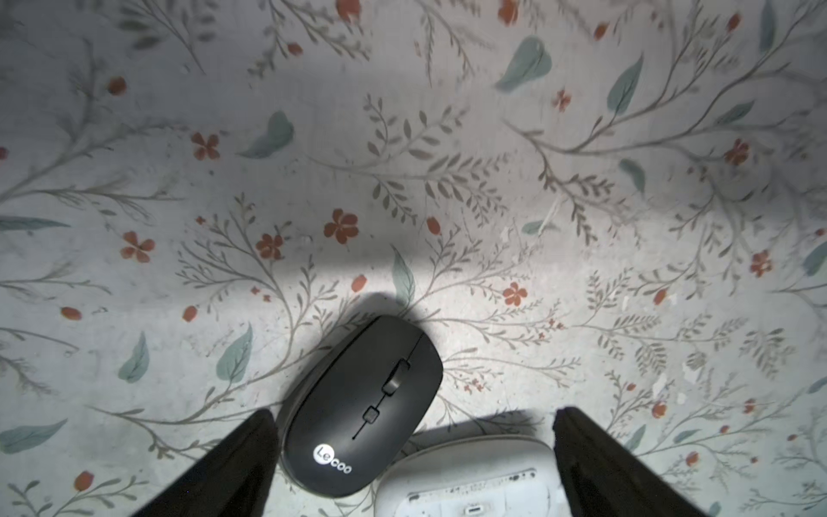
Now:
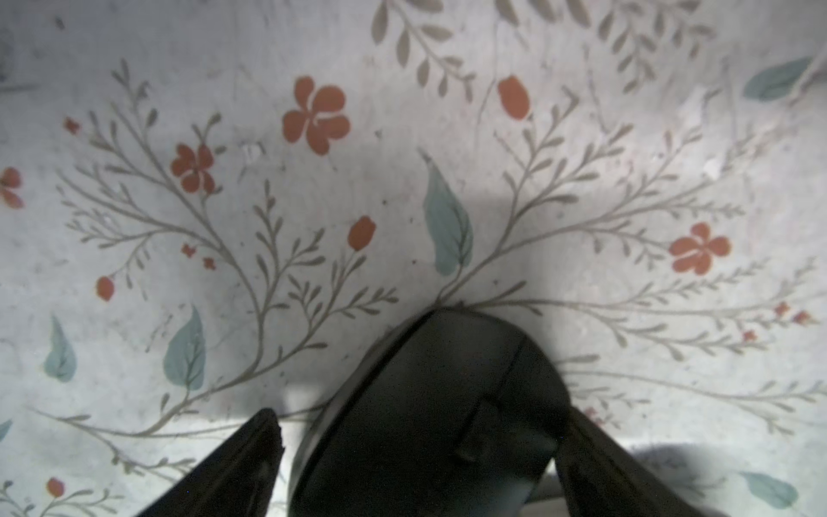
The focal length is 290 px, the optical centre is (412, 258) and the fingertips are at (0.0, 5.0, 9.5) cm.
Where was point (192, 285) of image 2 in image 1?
[252, 311]
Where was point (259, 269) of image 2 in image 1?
[298, 302]
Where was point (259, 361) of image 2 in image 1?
[286, 359]
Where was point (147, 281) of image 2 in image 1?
[222, 309]
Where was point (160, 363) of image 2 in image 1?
[214, 364]
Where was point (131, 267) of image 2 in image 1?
[213, 300]
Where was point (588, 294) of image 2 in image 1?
[470, 315]
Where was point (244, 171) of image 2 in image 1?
[299, 249]
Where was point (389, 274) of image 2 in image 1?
[371, 304]
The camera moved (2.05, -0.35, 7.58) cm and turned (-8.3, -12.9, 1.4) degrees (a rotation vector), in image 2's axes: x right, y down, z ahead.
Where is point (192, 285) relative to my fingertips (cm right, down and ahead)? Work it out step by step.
Match in image 1: (252, 311)
Lens distortion: small
Corrected for the turn = (252, 311) rotated by (8.3, 12.9, -1.4) degrees = (331, 268)
Disparity in x = 331 - 192 = 139 px
Pixels from centre = 331 - 412 = -81 px
Depth = (focal length × move right - pixels from centre × move ahead) / disparity = (290 × 2.05 - (-81) × 7.58) / 139 = (594.5 - (-613.98)) / 139 = 1208.48 / 139 = 8.7 cm
Right of the camera = (x - centre x) × depth / focal length = (192 - 412) × 8.7 / 290 = -6.6 cm
Down from the camera = (y - centre y) × depth / focal length = (285 - 258) × 8.7 / 290 = 0.8 cm
From the fingertips = (right, down, depth) - fingertips = (-6.6, 0.8, 8.7) - (0.0, 5.0, 9.5) = (-6.6, -4.2, -0.8) cm
Between the fingers? no
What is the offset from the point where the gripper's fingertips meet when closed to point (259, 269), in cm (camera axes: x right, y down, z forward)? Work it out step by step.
Match in image 1: (298, 302)
Lens distortion: small
Corrected for the turn = (298, 302) rotated by (8.3, 12.9, -1.4) degrees = (370, 260)
Disparity in x = 370 - 259 = 111 px
Pixels from centre = 370 - 412 = -42 px
Depth = (focal length × move right - pixels from centre × move ahead) / disparity = (290 × 2.05 - (-42) × 7.58) / 111 = (594.5 - (-318.36)) / 111 = 912.86 / 111 = 8.2 cm
Right of the camera = (x - centre x) × depth / focal length = (259 - 412) × 8.2 / 290 = -4.3 cm
Down from the camera = (y - centre y) × depth / focal length = (269 - 258) × 8.2 / 290 = 0.3 cm
From the fingertips = (right, down, depth) - fingertips = (-4.3, 0.3, 8.2) - (0.0, 5.0, 9.5) = (-4.3, -4.7, -1.3) cm
Between the fingers? no
